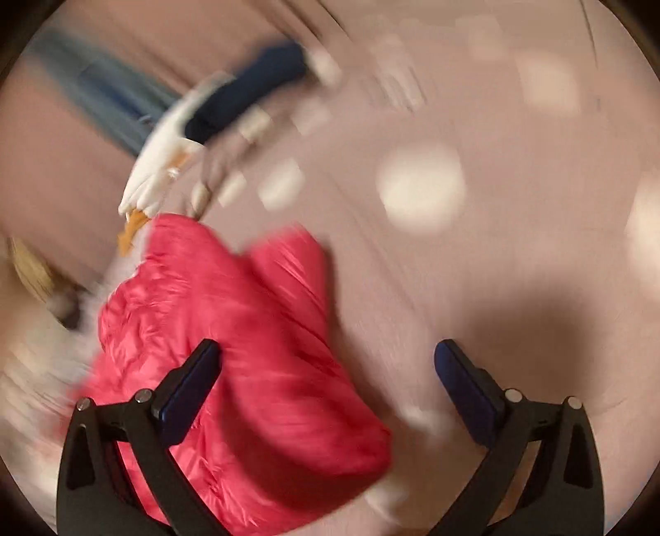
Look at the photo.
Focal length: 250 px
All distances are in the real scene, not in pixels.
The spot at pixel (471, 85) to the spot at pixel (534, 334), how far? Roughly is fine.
Close to 27cm.
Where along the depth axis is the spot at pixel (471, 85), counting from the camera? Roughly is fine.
About 20cm.
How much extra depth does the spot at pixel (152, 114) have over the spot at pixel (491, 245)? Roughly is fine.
The spot at pixel (152, 114) is 70cm farther back.
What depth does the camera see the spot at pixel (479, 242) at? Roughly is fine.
Somewhere near 14cm.
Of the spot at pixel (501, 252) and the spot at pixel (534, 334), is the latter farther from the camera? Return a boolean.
False
